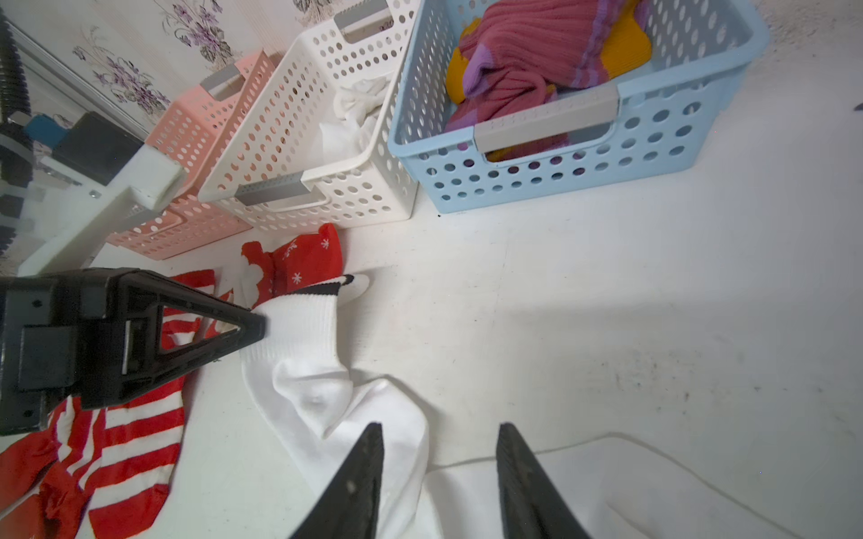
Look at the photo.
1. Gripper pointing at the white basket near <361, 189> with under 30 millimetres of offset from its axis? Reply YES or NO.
NO
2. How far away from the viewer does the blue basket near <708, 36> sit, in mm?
183 millimetres
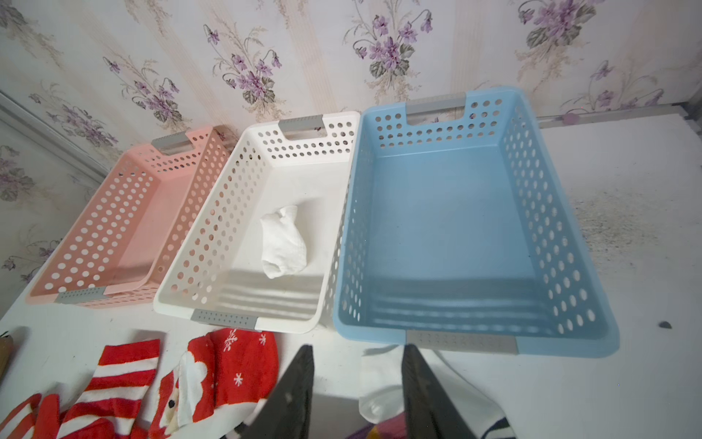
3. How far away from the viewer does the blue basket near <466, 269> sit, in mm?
293 millimetres
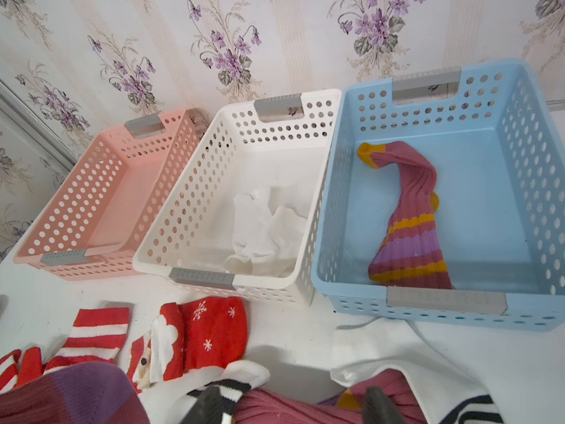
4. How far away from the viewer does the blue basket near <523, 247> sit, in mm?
293 millimetres
